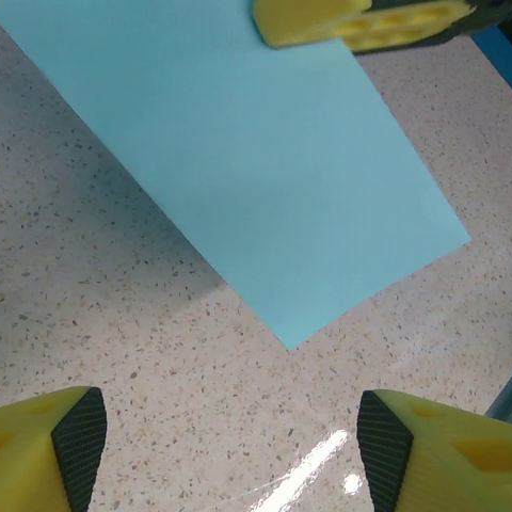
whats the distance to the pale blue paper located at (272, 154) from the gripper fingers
97 mm
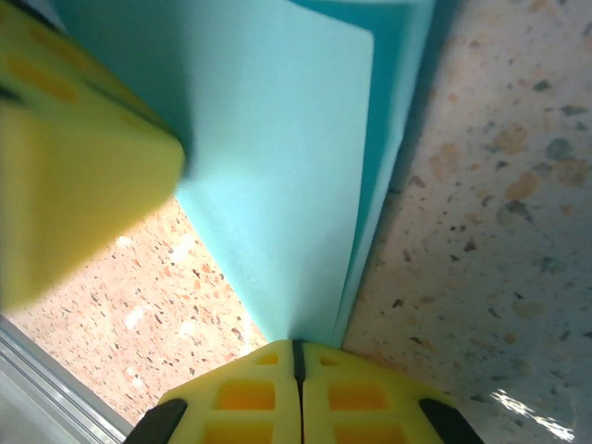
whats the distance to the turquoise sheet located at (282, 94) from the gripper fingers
65 mm
